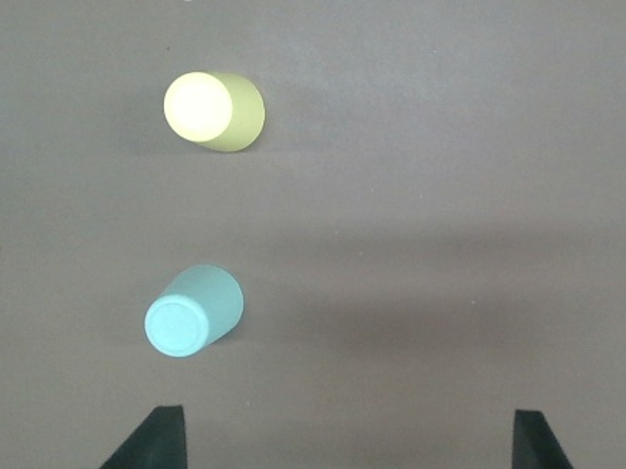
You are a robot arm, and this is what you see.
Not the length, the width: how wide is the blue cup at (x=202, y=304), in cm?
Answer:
around 6.4 centimeters
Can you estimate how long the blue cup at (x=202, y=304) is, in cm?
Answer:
around 9.7 centimeters
